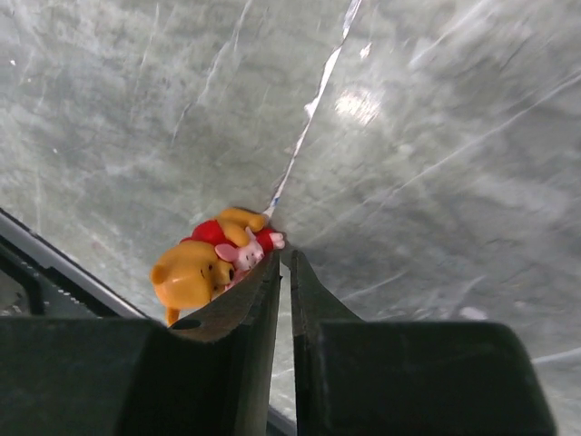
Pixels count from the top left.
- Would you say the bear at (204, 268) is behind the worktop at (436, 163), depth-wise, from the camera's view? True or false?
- true
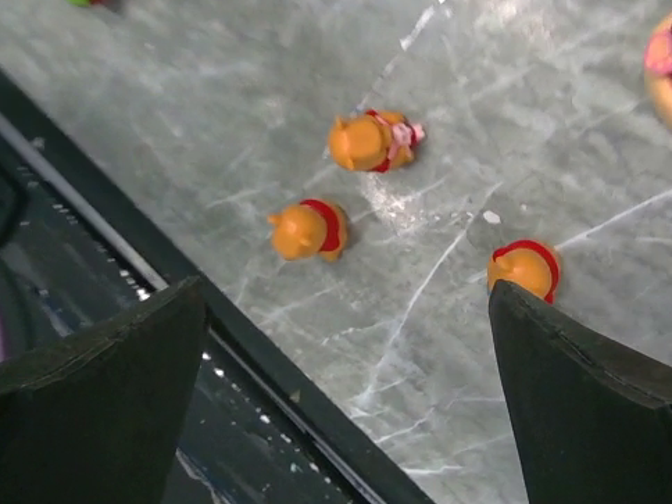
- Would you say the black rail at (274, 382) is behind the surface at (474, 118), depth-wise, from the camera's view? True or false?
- true
